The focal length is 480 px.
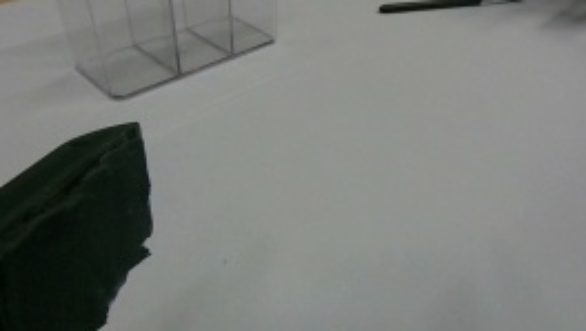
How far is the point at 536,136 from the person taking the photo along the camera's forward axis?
0.273 metres

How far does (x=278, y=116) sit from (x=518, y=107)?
15.4 centimetres

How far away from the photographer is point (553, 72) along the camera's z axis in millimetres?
332

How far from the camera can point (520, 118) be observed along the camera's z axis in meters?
0.286

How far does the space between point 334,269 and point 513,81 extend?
0.210 m

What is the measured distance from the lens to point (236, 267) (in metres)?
0.202

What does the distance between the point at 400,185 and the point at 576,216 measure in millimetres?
86

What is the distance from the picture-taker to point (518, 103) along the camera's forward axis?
0.301m

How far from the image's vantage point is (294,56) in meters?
0.341

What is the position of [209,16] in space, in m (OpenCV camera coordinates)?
(-0.052, -0.094, 0.305)

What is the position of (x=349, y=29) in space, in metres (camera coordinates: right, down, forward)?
(0.045, -0.109, 0.377)

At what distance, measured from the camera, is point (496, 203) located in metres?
0.230

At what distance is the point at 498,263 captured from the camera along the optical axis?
203 millimetres

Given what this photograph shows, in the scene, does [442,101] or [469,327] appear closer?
[469,327]

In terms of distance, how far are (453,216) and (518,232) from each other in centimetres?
3.0

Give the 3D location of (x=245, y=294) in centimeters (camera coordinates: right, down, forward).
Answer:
(-1.8, 4.9, 19.3)

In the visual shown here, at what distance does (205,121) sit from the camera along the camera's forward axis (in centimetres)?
28.0

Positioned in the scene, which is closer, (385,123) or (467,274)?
(467,274)

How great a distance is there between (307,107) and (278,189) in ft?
0.243

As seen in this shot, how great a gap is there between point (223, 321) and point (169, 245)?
4.4cm

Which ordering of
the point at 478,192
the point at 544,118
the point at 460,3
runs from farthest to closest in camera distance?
the point at 460,3 > the point at 544,118 > the point at 478,192

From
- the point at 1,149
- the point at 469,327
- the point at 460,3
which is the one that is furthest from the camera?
the point at 460,3

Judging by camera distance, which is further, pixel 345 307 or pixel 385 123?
pixel 385 123
